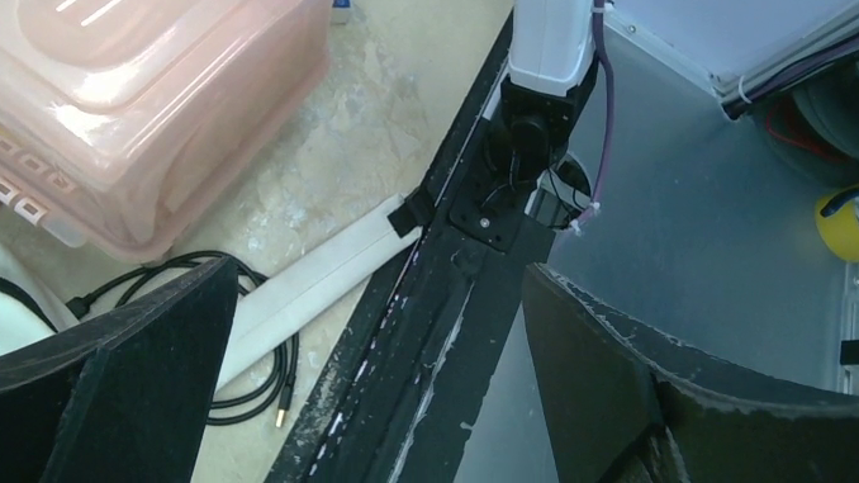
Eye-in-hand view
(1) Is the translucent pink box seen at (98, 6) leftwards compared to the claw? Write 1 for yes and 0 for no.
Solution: 1
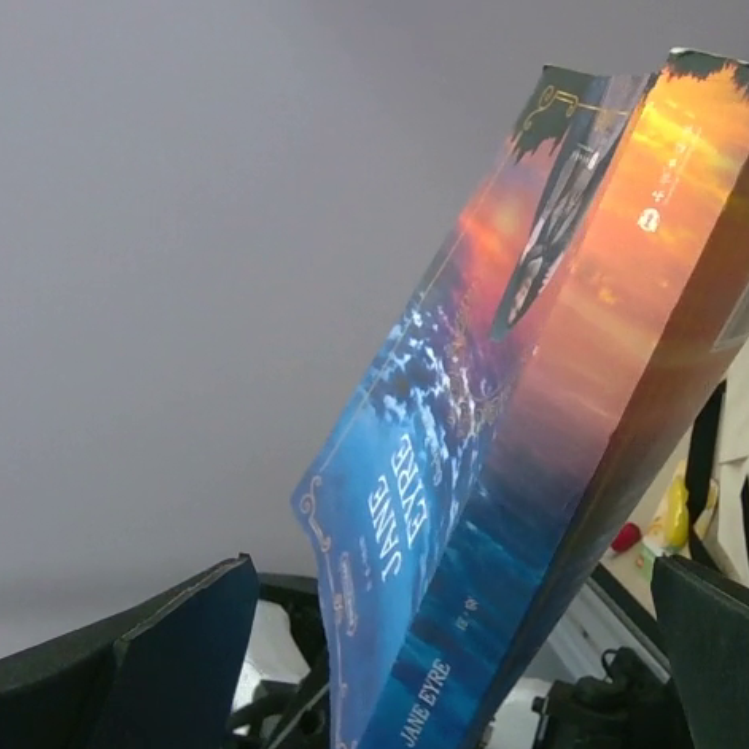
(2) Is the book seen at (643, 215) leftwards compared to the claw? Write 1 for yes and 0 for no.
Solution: 0
